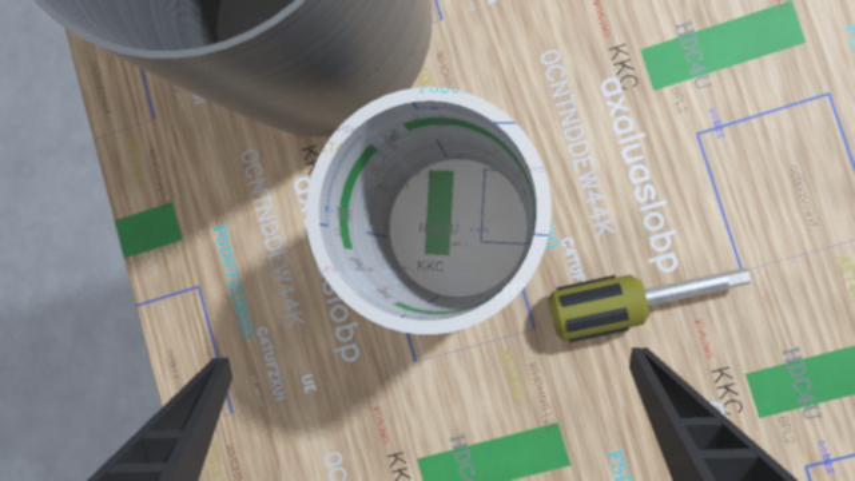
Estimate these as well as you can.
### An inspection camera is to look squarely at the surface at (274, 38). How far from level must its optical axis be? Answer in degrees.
About 0 degrees.

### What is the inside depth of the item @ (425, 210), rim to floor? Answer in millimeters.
About 111 mm.

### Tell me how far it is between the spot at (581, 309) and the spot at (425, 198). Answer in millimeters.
About 93 mm.

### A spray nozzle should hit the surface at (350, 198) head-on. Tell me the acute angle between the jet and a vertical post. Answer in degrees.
About 89 degrees.

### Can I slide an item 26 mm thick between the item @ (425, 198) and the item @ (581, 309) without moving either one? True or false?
False.

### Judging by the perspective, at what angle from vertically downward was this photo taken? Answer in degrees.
About 8 degrees.

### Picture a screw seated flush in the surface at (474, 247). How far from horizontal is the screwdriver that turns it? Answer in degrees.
About 90 degrees.

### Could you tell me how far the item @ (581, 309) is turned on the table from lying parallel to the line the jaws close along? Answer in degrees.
About 11 degrees.

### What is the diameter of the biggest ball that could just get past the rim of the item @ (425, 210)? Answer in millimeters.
About 72 mm.

